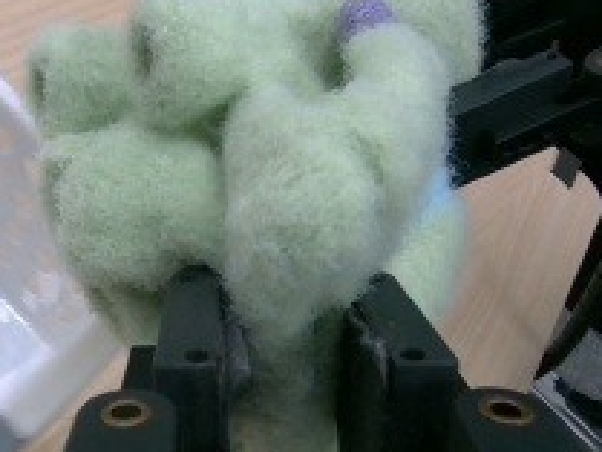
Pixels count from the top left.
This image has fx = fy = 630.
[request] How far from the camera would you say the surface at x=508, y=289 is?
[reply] 40.1 centimetres
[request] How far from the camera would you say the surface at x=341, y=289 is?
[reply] 8.8 centimetres
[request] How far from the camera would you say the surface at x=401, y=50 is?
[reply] 9.9 centimetres
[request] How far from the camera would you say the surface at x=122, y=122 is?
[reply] 9.8 centimetres
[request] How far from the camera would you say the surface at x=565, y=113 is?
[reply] 14.9 centimetres
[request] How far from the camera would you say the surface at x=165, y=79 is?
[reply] 9.1 centimetres
